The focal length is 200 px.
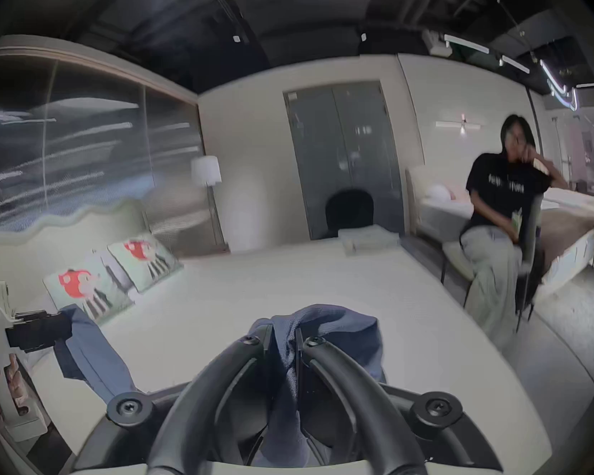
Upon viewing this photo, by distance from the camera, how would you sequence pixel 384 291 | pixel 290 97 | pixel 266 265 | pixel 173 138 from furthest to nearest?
pixel 290 97 → pixel 173 138 → pixel 266 265 → pixel 384 291

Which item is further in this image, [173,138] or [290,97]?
[290,97]

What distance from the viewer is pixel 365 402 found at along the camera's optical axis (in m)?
0.049

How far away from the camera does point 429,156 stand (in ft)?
8.157

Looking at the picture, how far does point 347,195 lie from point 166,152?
2.174 metres

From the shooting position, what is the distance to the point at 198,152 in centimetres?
267.6

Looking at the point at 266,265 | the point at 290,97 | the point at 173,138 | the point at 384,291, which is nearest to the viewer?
the point at 384,291

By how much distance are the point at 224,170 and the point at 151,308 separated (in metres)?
2.557

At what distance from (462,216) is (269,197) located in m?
2.451

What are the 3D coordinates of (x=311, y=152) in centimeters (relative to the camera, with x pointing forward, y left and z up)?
(271.9, -21.1, 120.8)

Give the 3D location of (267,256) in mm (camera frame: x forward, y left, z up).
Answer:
(1266, 188, -121)

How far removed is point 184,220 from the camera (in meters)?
2.255

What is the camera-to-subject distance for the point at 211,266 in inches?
49.38

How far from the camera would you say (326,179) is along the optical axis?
2802 mm

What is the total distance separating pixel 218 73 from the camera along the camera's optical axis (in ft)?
8.170

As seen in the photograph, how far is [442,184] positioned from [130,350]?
129.20 inches

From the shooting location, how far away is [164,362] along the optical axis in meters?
0.438

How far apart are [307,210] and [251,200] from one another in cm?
85.7

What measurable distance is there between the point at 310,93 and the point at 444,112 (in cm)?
213.7

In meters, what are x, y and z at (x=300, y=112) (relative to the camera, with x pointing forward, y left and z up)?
(2.572, -0.068, 1.802)

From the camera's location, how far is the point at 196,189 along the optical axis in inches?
101.89

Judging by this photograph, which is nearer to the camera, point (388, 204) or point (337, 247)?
point (337, 247)
